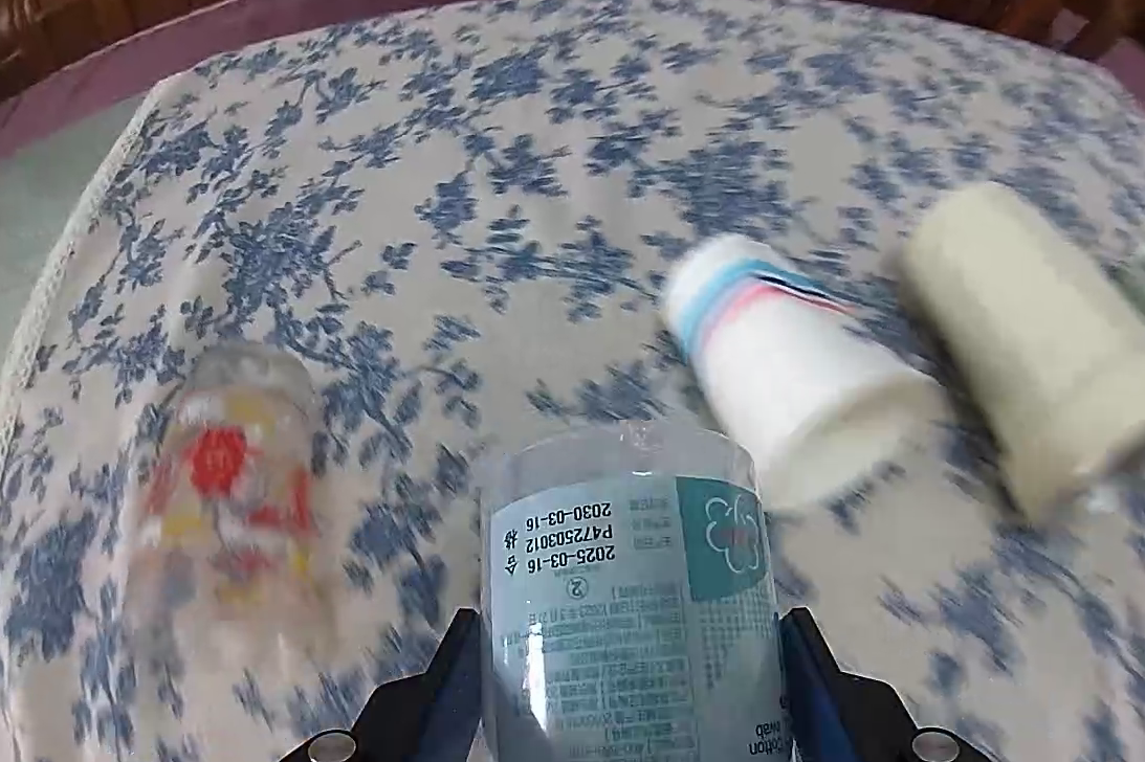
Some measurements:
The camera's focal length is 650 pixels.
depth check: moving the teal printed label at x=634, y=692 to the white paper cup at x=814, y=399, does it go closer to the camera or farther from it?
farther
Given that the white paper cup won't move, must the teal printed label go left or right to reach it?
right
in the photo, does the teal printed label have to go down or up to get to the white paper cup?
up
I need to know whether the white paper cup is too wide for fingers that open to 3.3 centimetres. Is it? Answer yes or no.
Yes.
